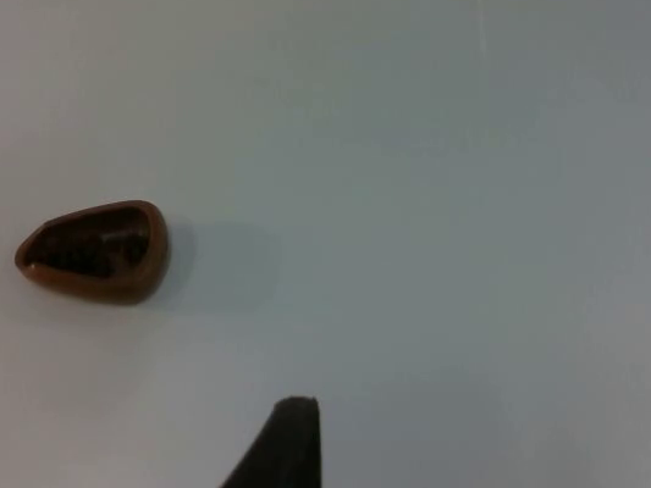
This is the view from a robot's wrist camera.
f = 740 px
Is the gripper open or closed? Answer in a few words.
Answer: Can't tell from this view
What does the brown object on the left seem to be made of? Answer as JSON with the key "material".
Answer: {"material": "wood"}
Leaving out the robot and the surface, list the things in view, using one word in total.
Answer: Bowl
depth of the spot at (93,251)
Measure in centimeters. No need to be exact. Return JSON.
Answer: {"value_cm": 49}
